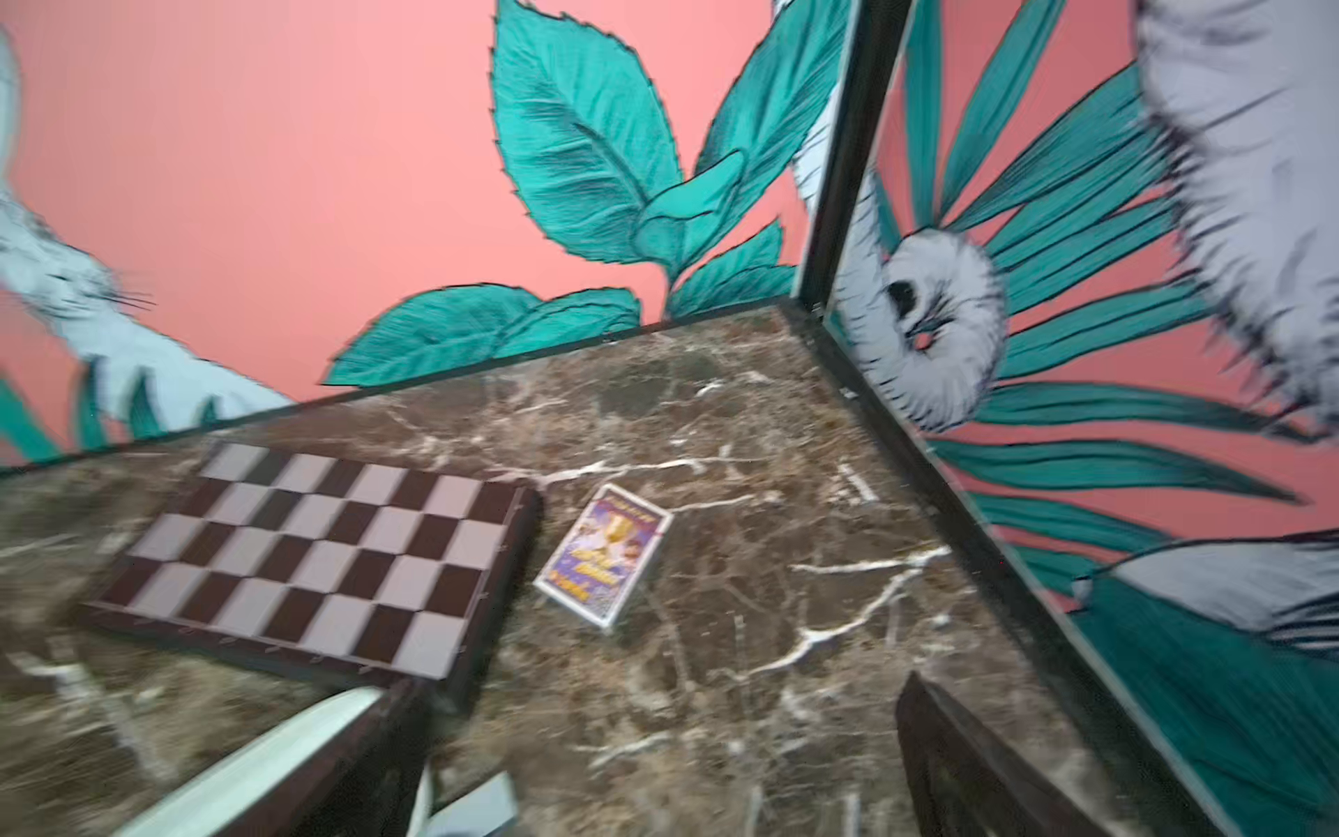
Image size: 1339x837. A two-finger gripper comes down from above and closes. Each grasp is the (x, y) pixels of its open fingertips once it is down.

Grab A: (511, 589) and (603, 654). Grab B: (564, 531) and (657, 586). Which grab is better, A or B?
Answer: B

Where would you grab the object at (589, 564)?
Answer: [[569, 520], [653, 599]]

